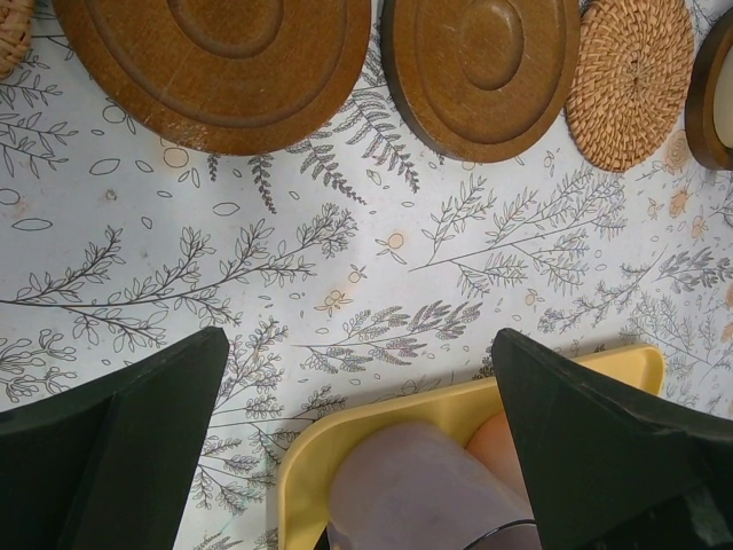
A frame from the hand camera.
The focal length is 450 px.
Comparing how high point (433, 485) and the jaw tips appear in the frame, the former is lower.
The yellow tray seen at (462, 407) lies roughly 14.7 centimetres from the fingertips.
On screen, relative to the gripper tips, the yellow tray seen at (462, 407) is lower.
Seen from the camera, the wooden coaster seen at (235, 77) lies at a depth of 16.3 centimetres.
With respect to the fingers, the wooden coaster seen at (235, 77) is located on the left.
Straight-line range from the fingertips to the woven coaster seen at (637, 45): 24.1 centimetres.
